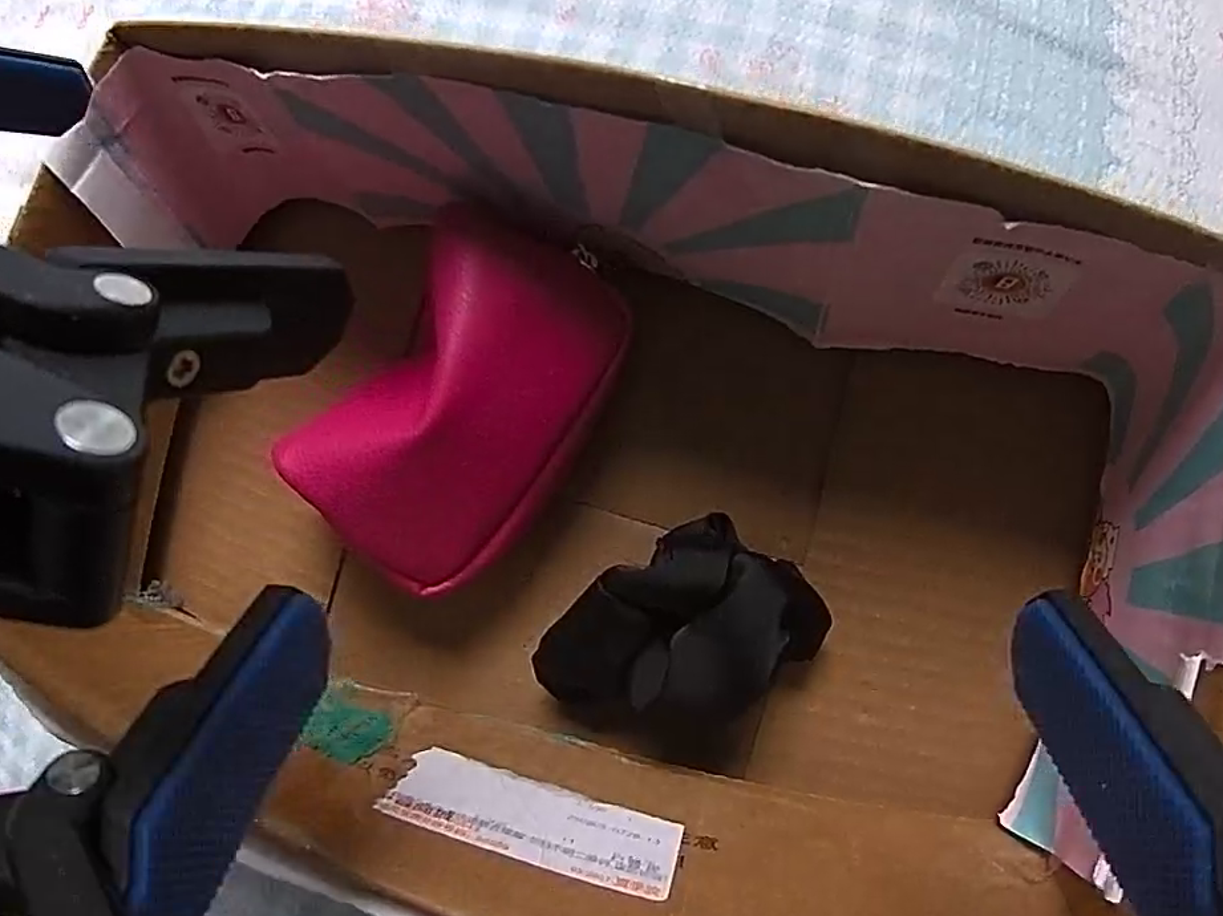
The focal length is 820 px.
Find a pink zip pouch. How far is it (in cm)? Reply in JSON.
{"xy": [436, 462], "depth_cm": 19.6}
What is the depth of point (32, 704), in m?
0.144
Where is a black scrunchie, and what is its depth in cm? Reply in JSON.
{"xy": [687, 635], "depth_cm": 18.9}
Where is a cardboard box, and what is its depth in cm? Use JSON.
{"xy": [842, 882], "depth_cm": 15.5}
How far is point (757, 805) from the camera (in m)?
0.186
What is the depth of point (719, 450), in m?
0.233
